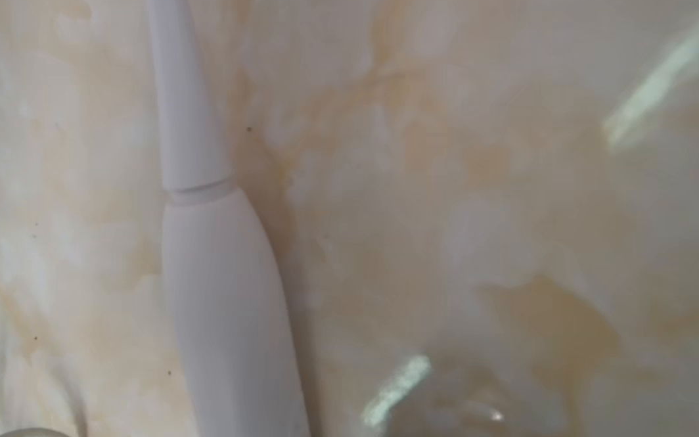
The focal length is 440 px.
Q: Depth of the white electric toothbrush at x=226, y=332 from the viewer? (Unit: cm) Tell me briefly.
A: Somewhere near 8.1 centimetres.
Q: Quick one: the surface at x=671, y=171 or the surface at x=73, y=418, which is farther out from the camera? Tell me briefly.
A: Probably the surface at x=73, y=418.
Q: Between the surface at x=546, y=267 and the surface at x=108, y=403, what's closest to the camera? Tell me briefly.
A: The surface at x=546, y=267 is the nearer one.
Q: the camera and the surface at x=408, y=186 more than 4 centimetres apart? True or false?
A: True
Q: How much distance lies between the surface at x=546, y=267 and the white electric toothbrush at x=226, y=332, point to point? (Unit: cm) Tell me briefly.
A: Around 5.4 centimetres, point to point.
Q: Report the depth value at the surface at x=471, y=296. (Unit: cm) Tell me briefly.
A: Approximately 8.2 centimetres.
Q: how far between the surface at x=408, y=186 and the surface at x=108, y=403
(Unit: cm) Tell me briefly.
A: It's about 12.1 centimetres.
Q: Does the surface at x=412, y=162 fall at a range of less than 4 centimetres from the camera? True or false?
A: False
